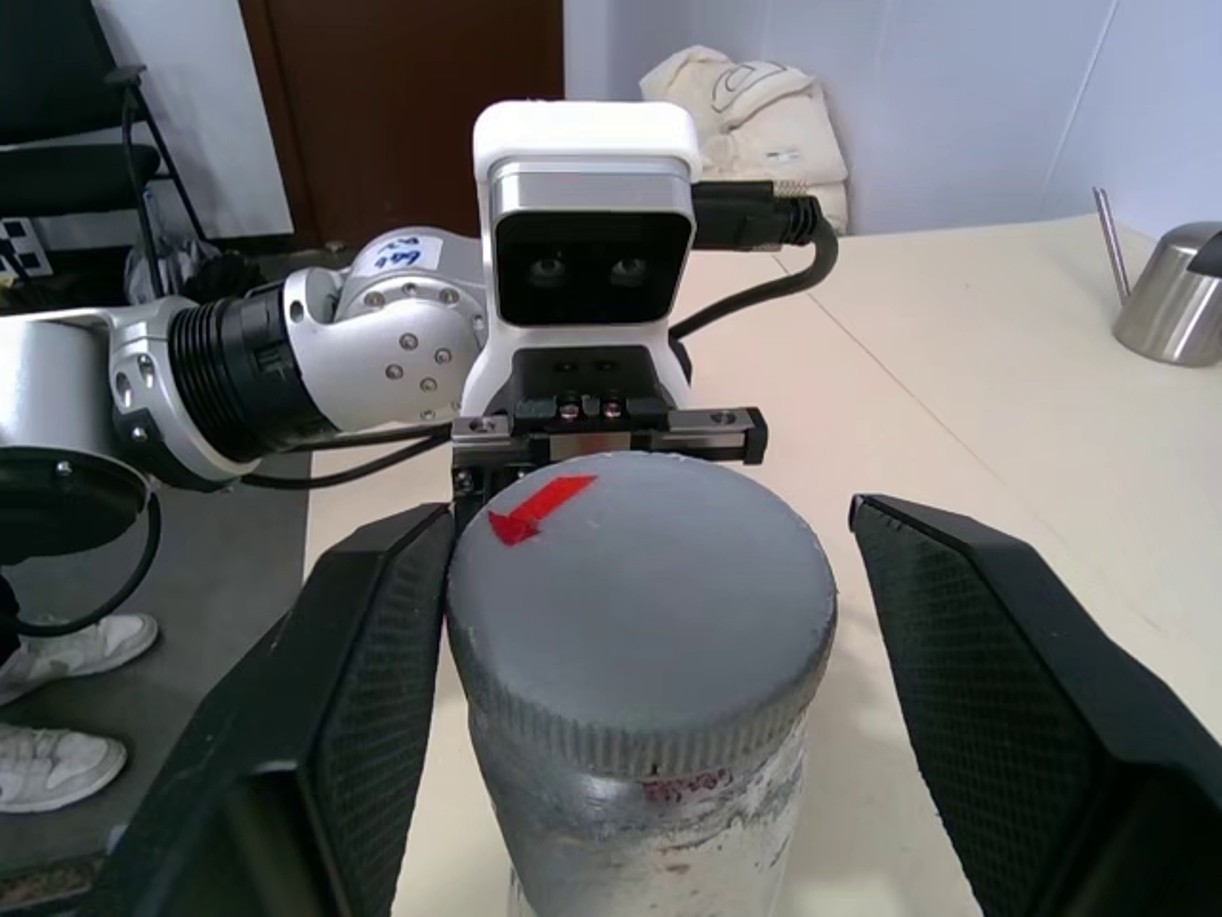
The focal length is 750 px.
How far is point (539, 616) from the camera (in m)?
0.086
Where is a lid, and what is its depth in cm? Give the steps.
Location: (642, 602)
Opposite edges: (451, 615), (835, 615)
Apparent size = 835 − 451 = 384 px
Actual size ≈ 4.5 cm
Depth = focal length × actual size ÷ apparent size = 750 × 4.5 ÷ 384 = 8.8 cm
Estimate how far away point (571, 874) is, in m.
0.093
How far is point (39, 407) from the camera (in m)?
0.235
